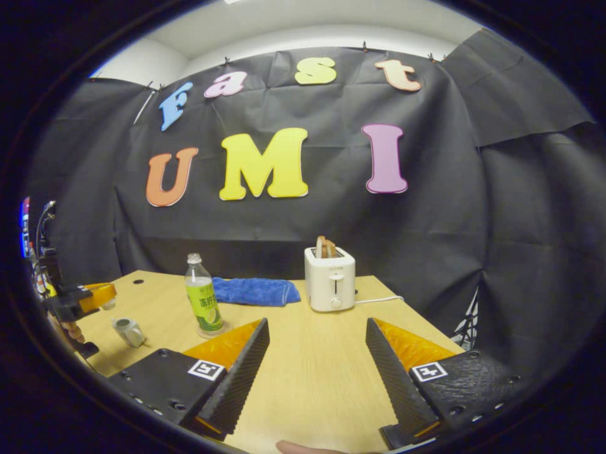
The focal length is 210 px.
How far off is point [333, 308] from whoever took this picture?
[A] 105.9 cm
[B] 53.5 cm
B
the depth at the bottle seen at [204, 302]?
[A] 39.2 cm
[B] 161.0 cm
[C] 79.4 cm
A
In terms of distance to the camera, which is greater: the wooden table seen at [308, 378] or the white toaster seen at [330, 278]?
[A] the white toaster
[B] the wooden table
A
